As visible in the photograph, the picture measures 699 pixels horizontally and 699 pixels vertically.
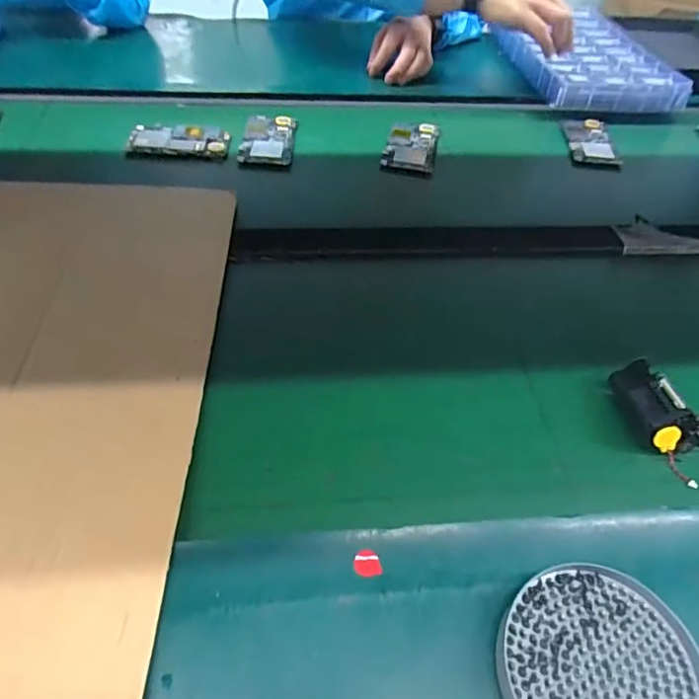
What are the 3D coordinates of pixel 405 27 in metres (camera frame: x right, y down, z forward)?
(0.085, -0.489, 0.831)

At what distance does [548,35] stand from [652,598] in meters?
0.71

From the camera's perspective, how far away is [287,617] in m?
0.34

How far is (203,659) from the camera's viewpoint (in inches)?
12.54

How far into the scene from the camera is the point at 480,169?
28.54 inches

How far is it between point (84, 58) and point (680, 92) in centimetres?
90.5

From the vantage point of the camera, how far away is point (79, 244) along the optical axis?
0.51 meters

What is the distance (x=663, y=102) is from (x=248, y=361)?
0.74 m

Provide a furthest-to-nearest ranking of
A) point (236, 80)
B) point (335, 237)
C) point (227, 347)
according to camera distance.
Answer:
point (236, 80) → point (335, 237) → point (227, 347)

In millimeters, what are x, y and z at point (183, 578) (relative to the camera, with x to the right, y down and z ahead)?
(-104, 143, 343)

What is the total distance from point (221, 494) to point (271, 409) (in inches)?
3.35

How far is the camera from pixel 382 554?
36.0 centimetres

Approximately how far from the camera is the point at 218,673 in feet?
1.03

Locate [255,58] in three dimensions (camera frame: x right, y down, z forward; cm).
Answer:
(-17.8, -55.0, 103.7)

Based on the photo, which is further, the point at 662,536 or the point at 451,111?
the point at 451,111

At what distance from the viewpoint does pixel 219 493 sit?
0.39 m

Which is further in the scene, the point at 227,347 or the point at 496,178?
the point at 496,178

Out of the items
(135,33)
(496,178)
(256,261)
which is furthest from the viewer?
(135,33)

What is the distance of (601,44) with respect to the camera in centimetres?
91.3

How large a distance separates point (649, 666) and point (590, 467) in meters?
0.14

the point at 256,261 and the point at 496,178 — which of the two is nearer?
the point at 256,261

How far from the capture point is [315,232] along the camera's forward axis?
0.62 metres

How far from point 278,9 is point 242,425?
3.079 ft
